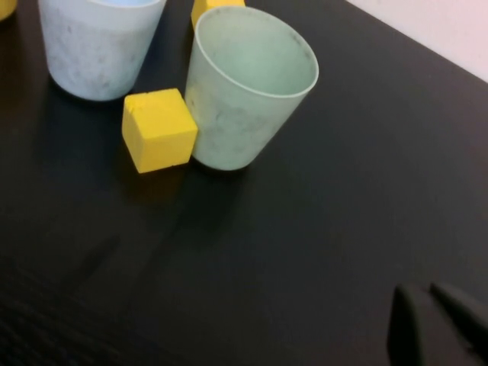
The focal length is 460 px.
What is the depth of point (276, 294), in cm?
29.2
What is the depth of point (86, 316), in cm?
24.5
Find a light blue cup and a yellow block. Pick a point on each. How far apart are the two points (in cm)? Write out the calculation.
Light blue cup: at (253, 72), depth ≈ 33.4 cm
Yellow block: at (160, 130), depth ≈ 29.1 cm
Gap in the image plane ≈ 7.7 cm
Depth gap = 33.4 − 29.1 = 4.3 cm
Total distance = √(gap in the image plane² + depth gap²) = √(7.7² + 4.3²) = 8.8 cm
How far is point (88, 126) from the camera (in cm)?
31.5
